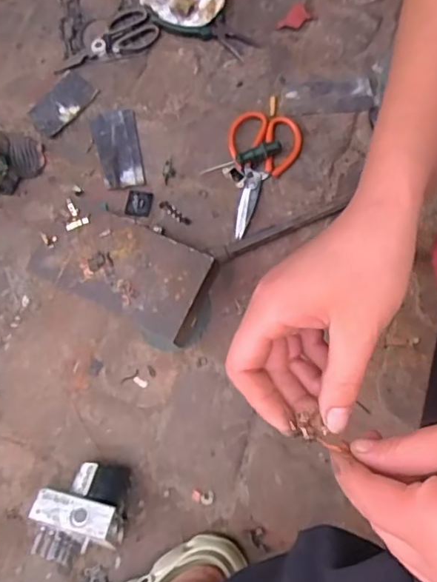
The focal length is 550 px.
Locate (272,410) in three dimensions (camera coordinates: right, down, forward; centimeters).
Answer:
(2.9, 6.3, 30.6)

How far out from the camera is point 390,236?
27.9 centimetres

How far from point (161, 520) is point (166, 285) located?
28.1cm

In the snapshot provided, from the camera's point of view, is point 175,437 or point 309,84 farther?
point 309,84

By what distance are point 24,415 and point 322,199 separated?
19.43 inches

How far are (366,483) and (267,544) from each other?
0.46m

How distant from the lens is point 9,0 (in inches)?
35.00

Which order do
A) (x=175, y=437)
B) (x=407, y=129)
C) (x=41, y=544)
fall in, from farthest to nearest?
(x=175, y=437)
(x=41, y=544)
(x=407, y=129)

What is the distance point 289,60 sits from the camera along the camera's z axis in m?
0.84

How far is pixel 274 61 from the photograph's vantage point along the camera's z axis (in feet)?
2.76

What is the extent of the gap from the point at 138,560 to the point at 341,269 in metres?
0.55

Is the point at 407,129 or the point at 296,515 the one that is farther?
the point at 296,515

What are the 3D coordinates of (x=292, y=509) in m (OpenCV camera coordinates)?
(0.089, 0.256, 0.688)

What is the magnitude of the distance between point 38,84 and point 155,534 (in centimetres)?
67.3

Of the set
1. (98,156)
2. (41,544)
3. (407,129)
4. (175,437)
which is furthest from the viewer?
(98,156)

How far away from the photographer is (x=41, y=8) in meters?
0.89

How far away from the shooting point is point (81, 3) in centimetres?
87.9

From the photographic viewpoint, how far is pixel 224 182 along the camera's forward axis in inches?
31.09

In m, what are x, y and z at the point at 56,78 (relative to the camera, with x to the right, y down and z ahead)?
(-0.258, -0.341, 0.848)

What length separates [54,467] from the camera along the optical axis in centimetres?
72.1

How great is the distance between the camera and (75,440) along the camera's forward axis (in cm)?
72.6

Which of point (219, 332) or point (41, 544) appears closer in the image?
point (41, 544)

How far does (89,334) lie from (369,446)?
52.8 cm
